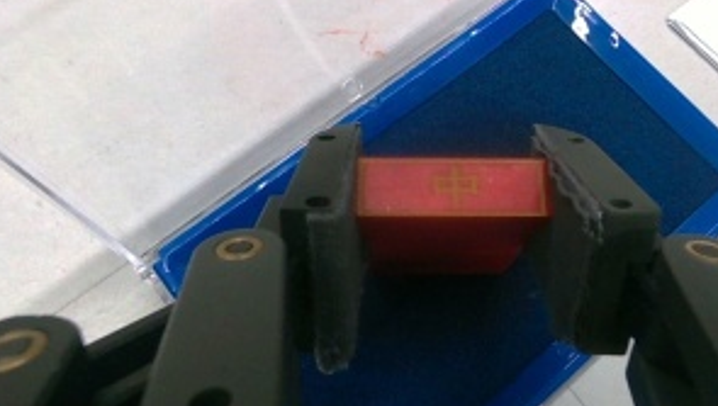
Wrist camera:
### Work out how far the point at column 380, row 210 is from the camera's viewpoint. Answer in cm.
9.5cm

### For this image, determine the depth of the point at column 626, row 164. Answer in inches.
5.1in

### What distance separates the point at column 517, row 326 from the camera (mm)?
118mm

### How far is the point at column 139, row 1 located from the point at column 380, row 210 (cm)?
12.1cm

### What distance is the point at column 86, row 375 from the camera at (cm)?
6.6cm

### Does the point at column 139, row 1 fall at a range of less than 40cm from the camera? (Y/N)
Y

